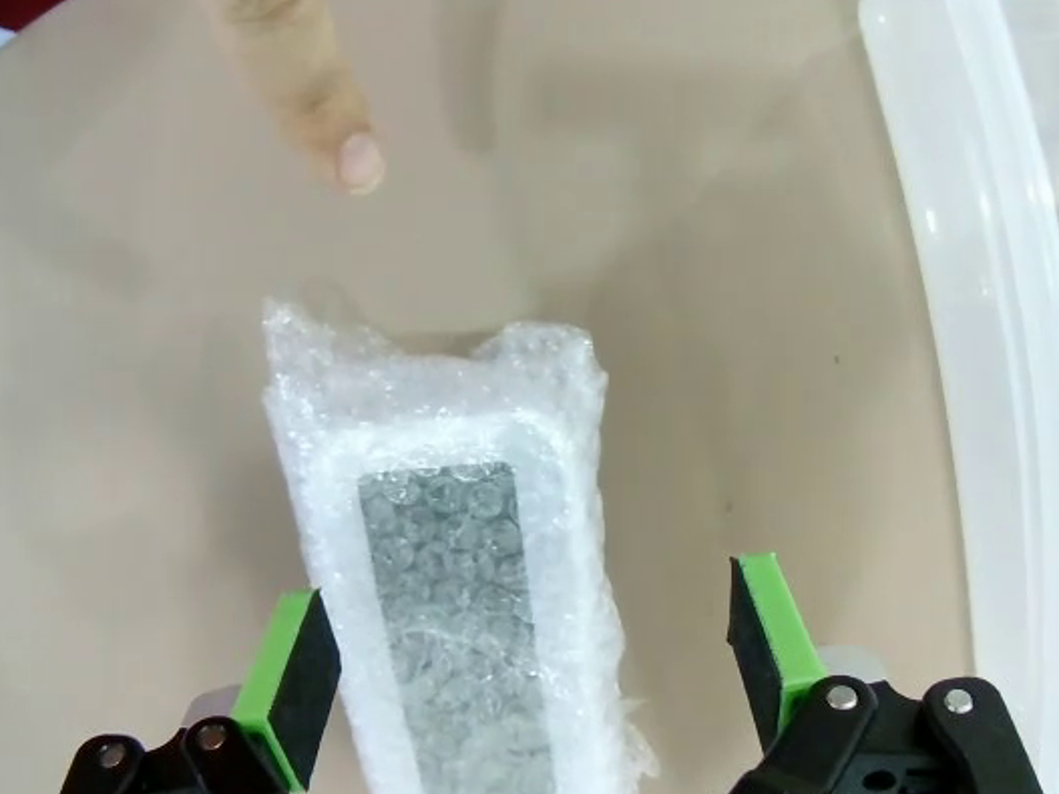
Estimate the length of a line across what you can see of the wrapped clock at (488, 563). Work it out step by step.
Real span ≈ 7.8 cm
Endpoints: (313, 582), (600, 552)
Span in the image = √((600 - 313)² + (582 - 552)²) = 289 px
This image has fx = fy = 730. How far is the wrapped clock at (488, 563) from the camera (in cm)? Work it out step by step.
Depth = focal length × real span / span in the image = 730 × 7.8 / 289 = 19.7 cm
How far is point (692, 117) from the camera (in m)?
0.214
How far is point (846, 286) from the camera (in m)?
0.219
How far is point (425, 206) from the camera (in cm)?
22.3
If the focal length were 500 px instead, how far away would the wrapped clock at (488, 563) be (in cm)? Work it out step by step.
Depth = focal length × real span / span in the image = 500 × 7.8 / 289 = 13.5 cm
